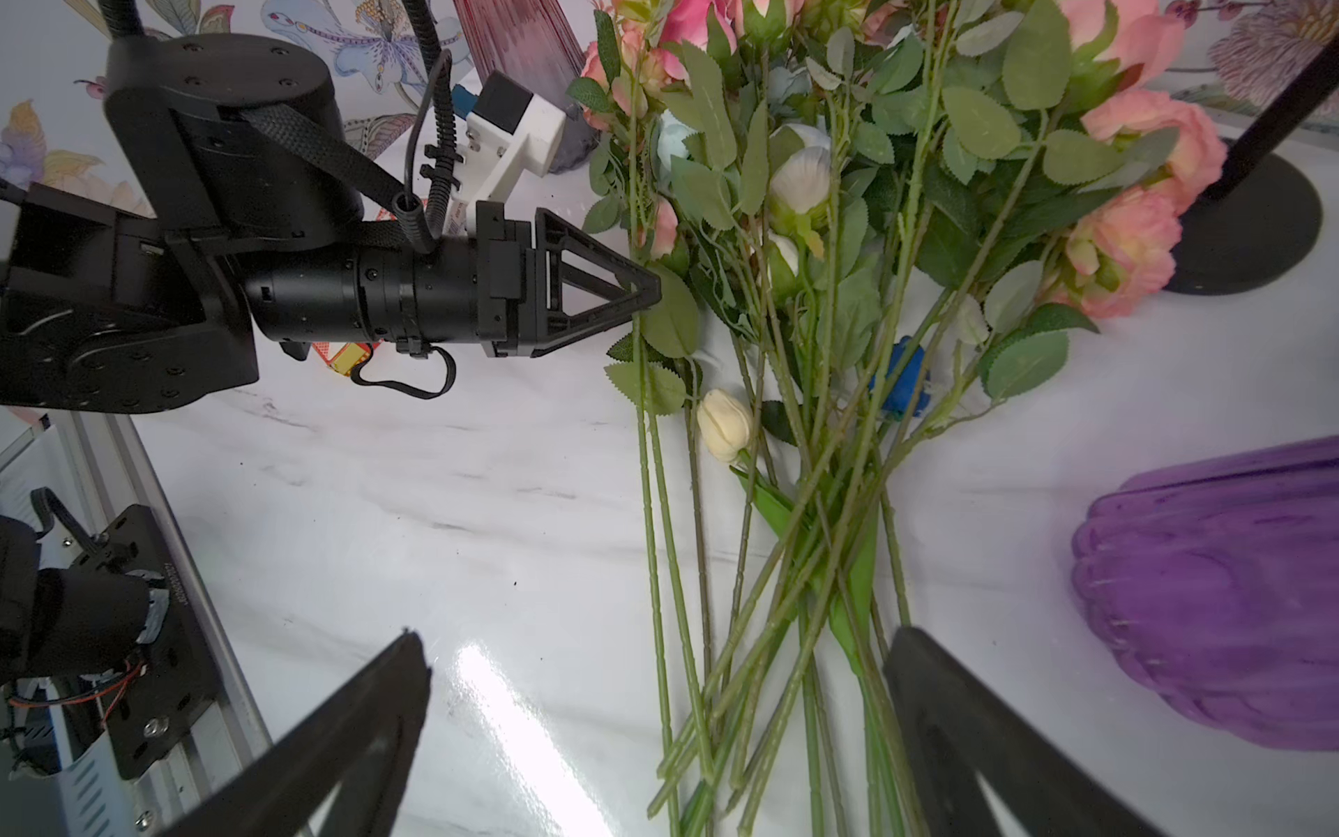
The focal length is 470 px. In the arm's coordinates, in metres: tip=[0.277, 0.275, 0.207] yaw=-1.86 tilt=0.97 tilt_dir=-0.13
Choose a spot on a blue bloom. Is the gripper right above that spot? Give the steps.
Blue bloom: pixel (904, 388)
Going straight down, the gripper lands at: (727, 668)
Offset right in the image ≈ 0.112 m
Offset up in the image ≈ 0.136 m
Image right, in the arm's axes = (cos(yaw), sin(yaw)) = (cos(-1.86), sin(-1.86)) = (-0.285, -0.958)
Image up, in the arm's axes = (-sin(yaw), cos(yaw)) = (0.958, -0.285)
Move = offset right * image right + offset up * image up = 0.112 * (-0.285, -0.958) + 0.136 * (0.958, -0.285) = (0.098, -0.146) m
Goal = tip + move = (0.277, 0.275) + (0.098, -0.146) = (0.375, 0.129) m
Distance to move = sqrt(0.098^2 + (-0.146)^2) = 0.176 m
Lined up (within 0.02 m)? 0.176 >= 0.02, so no
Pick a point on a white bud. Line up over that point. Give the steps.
White bud: pixel (722, 416)
Going straight down, the gripper lands at: (727, 668)
Offset right in the image ≈ 0.007 m
Offset up in the image ≈ 0.127 m
Image right, in the arm's axes = (cos(yaw), sin(yaw)) = (cos(-1.86), sin(-1.86)) = (-0.285, -0.958)
Image up, in the arm's axes = (-sin(yaw), cos(yaw)) = (0.958, -0.285)
Move = offset right * image right + offset up * image up = 0.007 * (-0.285, -0.958) + 0.127 * (0.958, -0.285) = (0.120, -0.043) m
Goal = tip + move = (0.277, 0.275) + (0.120, -0.043) = (0.397, 0.232) m
Distance to move = sqrt(0.120^2 + (-0.043)^2) = 0.127 m
Lined up to begin with (within 0.02 m)? 0.127 >= 0.02, so no
